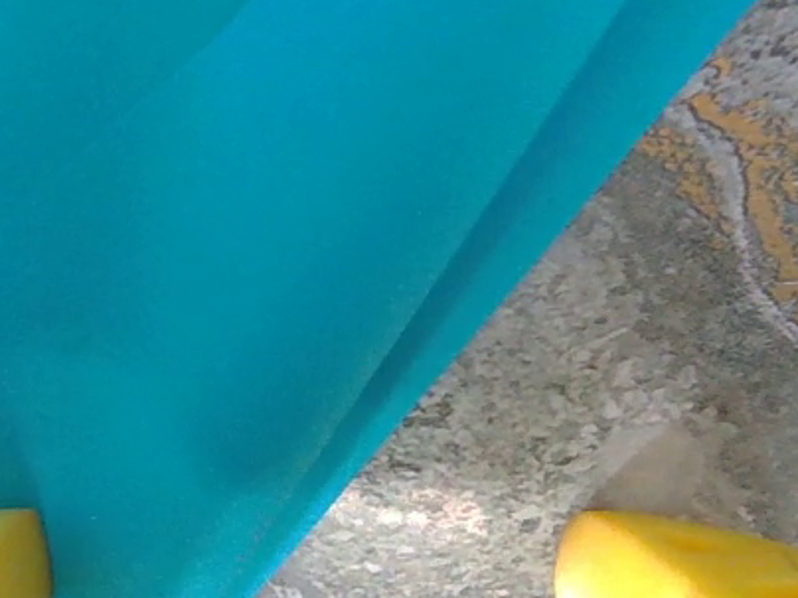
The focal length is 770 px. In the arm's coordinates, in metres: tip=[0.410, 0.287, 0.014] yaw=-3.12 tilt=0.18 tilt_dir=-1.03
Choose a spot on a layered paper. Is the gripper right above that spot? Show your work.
Layered paper: pixel (271, 172)
Where the gripper would land: (321, 543)
Gap right in the picture ≈ -0.004 m
Gap up in the picture ≈ 0.046 m
Picture right, in the arm's axes = (cos(yaw), sin(yaw)) = (cos(-3.12), sin(-3.12)) = (-1.000, -0.022)
Picture up, in the arm's axes = (-sin(yaw), cos(yaw)) = (0.022, -1.000)
Move = gap right × picture right + gap up × picture up = -0.004 × (-1.000, -0.022) + 0.046 × (0.022, -1.000) = (0.005, -0.046) m
New position = tip + move = (0.410, 0.287) + (0.005, -0.046) = (0.415, 0.241) m
Distance to move = √(0.005² + (-0.046)²) = 0.046 m
Lined up (within 0.02 m)? 0.046 ≥ 0.02, so no
